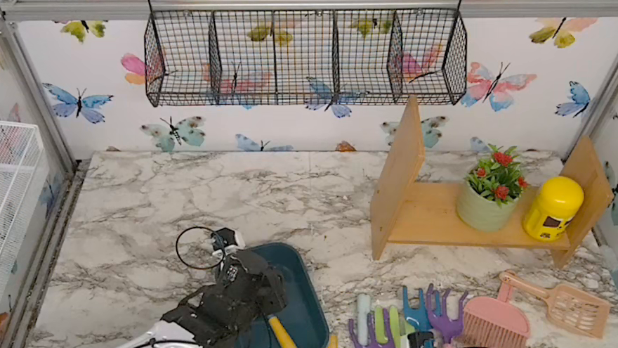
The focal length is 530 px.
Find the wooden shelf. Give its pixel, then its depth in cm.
(406, 211), 104.7 cm
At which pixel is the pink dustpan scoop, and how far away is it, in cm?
(588, 315), 98.2 cm
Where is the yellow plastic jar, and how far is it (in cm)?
(560, 199), 92.3 cm
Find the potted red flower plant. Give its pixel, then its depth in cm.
(493, 188), 92.1 cm
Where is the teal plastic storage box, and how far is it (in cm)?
(305, 318), 96.6 cm
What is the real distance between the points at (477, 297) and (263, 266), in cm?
50.5
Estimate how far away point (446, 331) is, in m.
0.953
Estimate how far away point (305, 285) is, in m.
0.967
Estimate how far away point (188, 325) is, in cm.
63.8
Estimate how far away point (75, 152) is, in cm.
124.0
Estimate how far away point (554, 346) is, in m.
0.948
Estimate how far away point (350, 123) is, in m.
1.196
